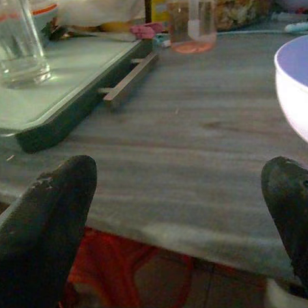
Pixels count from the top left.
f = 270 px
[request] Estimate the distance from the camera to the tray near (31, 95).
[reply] Approximately 28.7 cm.
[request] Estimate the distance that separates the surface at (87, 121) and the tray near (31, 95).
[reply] Just about 7.3 cm.
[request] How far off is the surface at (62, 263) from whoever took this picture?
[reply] The surface at (62, 263) sits about 7.2 cm away.
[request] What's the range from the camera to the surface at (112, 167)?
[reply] About 20.6 cm from the camera.
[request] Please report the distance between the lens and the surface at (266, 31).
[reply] I'd estimate 40.7 cm.
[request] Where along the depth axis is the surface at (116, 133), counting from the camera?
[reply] I'd estimate 24.2 cm.
